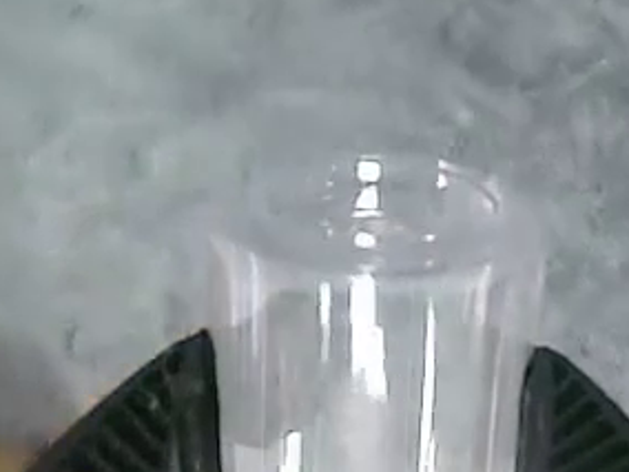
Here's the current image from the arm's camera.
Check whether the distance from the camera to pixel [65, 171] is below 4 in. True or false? False
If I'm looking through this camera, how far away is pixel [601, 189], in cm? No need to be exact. About 20 cm.
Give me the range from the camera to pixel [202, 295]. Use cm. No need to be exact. 23 cm.
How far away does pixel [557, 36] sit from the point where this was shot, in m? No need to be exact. It's 0.20 m away.
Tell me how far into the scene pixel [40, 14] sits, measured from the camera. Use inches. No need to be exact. The depth is 9 in.
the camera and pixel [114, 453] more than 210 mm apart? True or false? False
